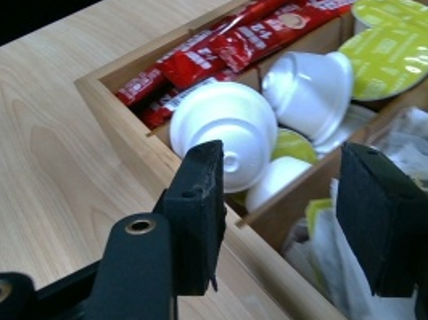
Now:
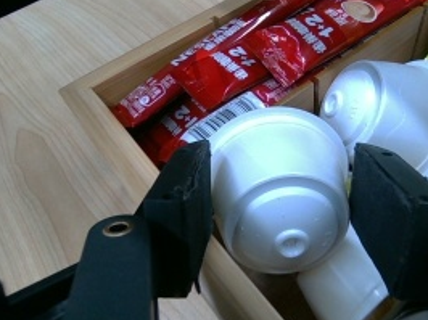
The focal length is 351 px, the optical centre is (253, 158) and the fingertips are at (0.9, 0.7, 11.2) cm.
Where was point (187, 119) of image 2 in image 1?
[168, 99]
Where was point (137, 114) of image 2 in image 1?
[132, 96]
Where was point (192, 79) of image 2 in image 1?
[171, 69]
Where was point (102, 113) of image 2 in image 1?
[107, 94]
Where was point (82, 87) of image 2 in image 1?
[91, 79]
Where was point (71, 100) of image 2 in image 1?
[83, 88]
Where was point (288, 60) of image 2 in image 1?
[238, 54]
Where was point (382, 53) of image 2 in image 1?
[308, 48]
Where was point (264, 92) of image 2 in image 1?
[222, 77]
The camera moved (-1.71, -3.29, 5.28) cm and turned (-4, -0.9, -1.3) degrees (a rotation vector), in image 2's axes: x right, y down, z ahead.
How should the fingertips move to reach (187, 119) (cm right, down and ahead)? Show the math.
In image 1: (168, 99)
Lens distortion: small
Without the rotation = (168, 99) rotated by (4, 0.9, 1.3) degrees = (174, 72)
Shift in y = 72 - 119 = -47 px
Pixels from centre = 72 - 158 = -86 px
Depth = (focal length · move down - pixels from centre · move ahead) / shift = (351 · (-3.29) - (-86) · 5.28) / (-47) = (-1154.79 - (-454.08)) / (-47) = -700.71 / (-47) = 14.9 cm
Right of the camera = (x - centre x) · depth / focal length = (187 - 253) · 14.9 / 351 = -2.8 cm
Down from the camera = (y - centre y) · depth / focal length = (119 - 158) · 14.9 / 351 = -1.7 cm
From the fingertips = (right, down, depth) - fingertips = (-2.8, -1.7, 14.9) - (0.9, 0.7, 11.2) = (-3.7, -2.4, 3.7) cm
Is that point where the fingertips would close? no
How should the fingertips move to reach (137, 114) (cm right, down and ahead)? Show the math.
In image 1: (132, 96)
Lens distortion: small
Without the rotation = (132, 96) rotated by (4, 0.9, 1.3) degrees = (138, 68)
Shift in y = 68 - 114 = -46 px
Pixels from centre = 68 - 158 = -90 px
Depth = (focal length · move down - pixels from centre · move ahead) / shift = (351 · (-3.29) - (-90) · 5.28) / (-46) = (-1154.79 - (-475.2)) / (-46) = -679.59 / (-46) = 14.8 cm
Right of the camera = (x - centre x) · depth / focal length = (137 - 253) · 14.8 / 351 = -4.9 cm
Down from the camera = (y - centre y) · depth / focal length = (114 - 158) · 14.8 / 351 = -1.9 cm
From the fingertips = (right, down, depth) - fingertips = (-4.9, -1.9, 14.8) - (0.9, 0.7, 11.2) = (-5.8, -2.6, 3.6) cm
Is that point where the fingertips would close? no
